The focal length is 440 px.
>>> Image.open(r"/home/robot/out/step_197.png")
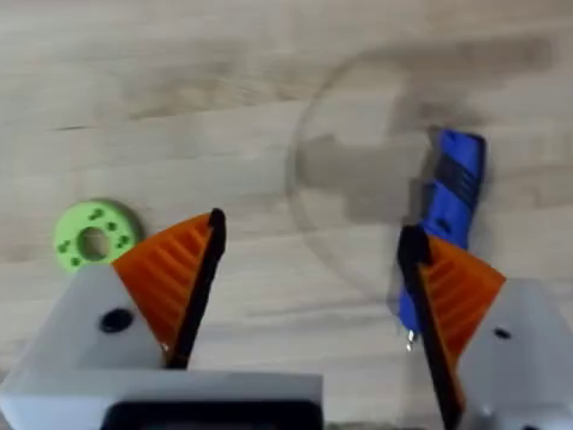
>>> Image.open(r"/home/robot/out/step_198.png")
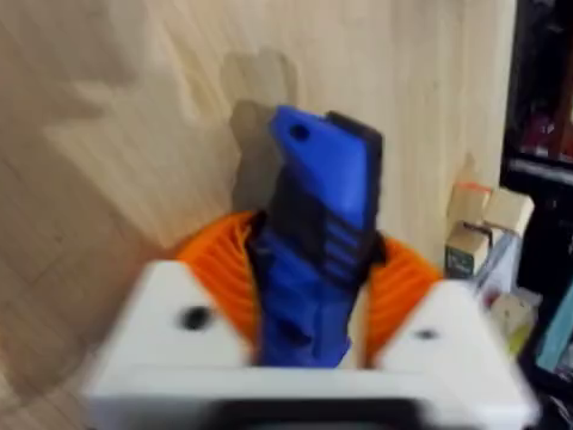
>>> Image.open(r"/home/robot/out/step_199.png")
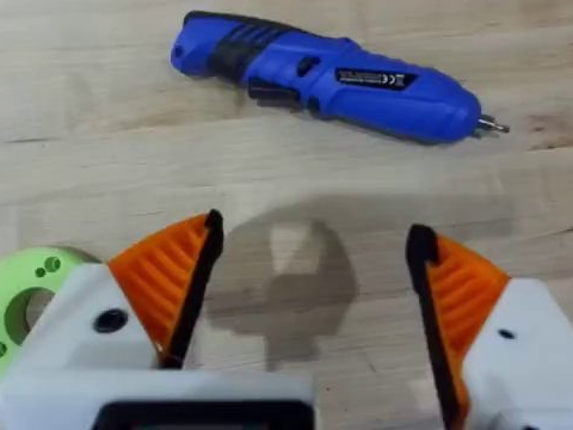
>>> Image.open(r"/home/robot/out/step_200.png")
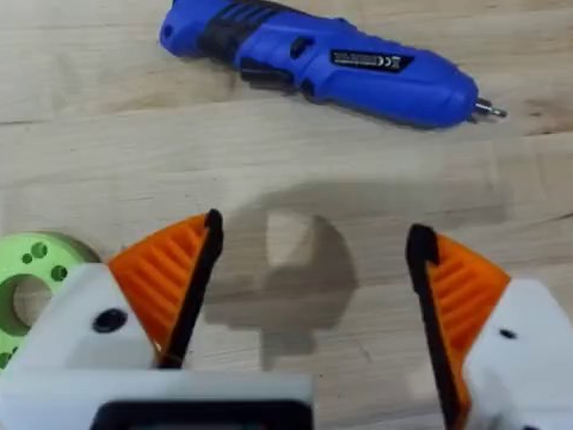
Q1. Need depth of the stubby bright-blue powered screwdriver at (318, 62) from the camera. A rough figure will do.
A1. 265 mm

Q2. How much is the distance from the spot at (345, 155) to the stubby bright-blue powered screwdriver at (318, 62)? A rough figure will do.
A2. 66 mm

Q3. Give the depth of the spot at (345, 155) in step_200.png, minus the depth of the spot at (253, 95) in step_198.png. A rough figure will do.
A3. 120 mm

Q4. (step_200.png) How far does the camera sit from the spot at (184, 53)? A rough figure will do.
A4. 291 mm

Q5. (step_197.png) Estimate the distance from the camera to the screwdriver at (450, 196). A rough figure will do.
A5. 396 mm

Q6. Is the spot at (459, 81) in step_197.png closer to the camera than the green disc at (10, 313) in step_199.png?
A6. no

